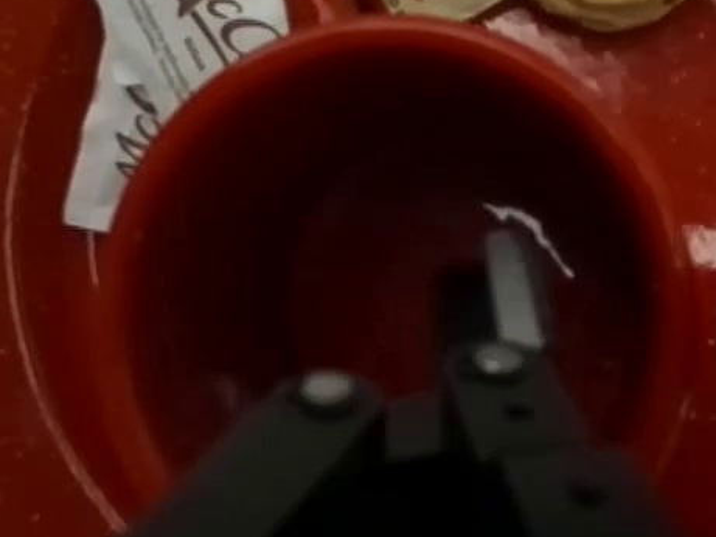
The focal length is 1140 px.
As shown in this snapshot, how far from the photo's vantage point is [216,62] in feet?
0.845

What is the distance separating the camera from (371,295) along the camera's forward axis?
23.4 centimetres

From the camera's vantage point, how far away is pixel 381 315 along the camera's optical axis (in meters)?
0.235

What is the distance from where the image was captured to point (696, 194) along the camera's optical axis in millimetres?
241

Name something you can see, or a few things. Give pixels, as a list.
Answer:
- orange cup (314, 174)

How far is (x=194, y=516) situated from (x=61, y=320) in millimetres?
178

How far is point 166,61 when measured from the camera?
0.260 meters

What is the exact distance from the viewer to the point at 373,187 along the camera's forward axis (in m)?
0.228

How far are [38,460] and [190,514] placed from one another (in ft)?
0.571

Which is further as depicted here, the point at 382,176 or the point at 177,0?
the point at 177,0

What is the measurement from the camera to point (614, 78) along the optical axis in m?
0.246

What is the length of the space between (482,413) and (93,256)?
0.174 meters

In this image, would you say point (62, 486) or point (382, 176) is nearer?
point (382, 176)

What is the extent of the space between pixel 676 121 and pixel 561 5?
36 millimetres

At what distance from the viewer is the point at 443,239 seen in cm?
22.9

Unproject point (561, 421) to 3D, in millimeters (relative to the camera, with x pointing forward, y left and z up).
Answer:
(117, -21, -16)

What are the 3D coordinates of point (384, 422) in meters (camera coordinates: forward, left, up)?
(0.124, -0.003, -0.016)
